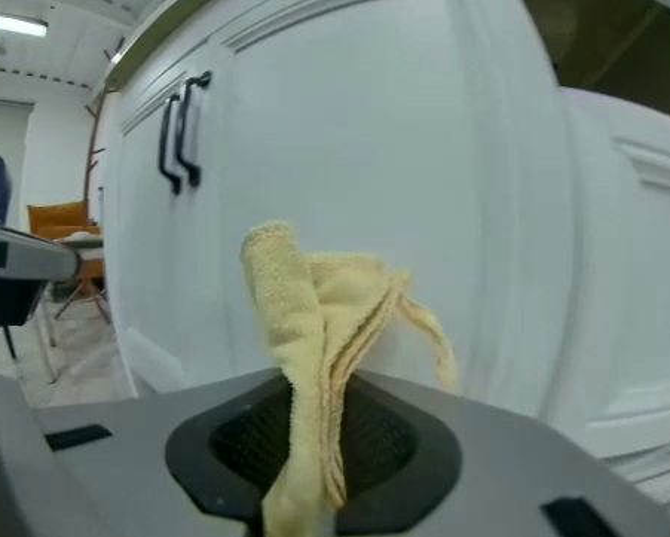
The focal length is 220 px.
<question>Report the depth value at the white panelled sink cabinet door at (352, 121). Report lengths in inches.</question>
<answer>Roughly 5.0 inches.</answer>
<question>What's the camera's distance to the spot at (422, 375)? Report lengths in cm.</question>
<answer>Roughly 13.7 centimetres.</answer>
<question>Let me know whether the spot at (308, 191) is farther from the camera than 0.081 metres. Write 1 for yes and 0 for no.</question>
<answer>1</answer>
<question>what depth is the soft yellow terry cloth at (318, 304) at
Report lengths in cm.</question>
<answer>Roughly 10.1 centimetres.</answer>
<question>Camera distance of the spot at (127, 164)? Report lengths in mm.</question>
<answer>Roughly 260 millimetres.</answer>
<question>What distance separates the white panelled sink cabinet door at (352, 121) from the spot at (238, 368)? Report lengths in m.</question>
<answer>Roughly 0.226 metres.</answer>
